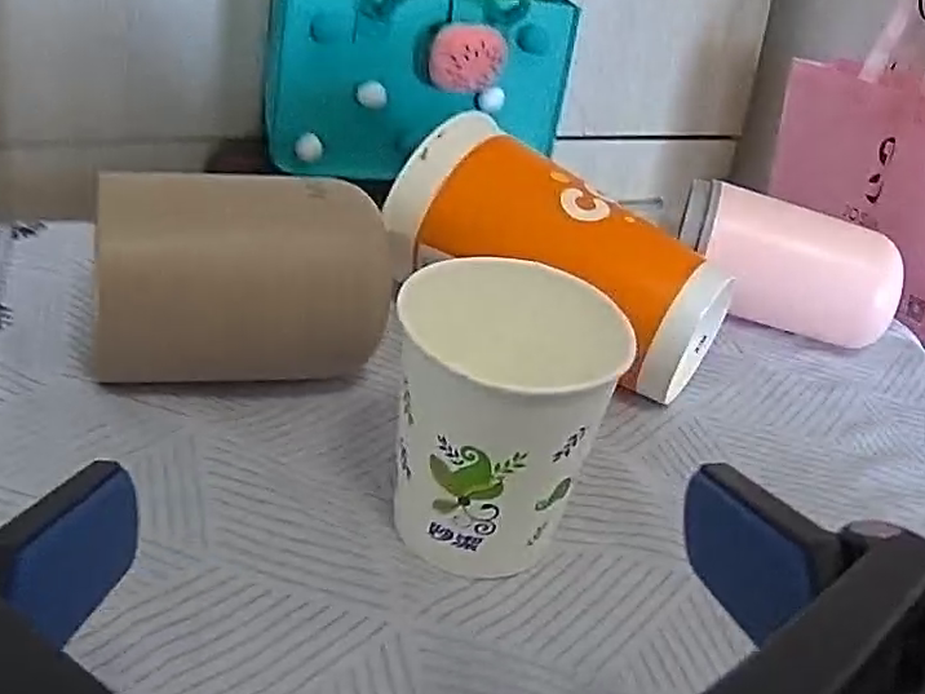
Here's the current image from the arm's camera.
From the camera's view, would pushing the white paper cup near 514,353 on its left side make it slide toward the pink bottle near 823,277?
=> Yes
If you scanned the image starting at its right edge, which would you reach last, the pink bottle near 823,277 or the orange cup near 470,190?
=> The orange cup
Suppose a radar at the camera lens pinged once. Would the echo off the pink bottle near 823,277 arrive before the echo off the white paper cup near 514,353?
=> No
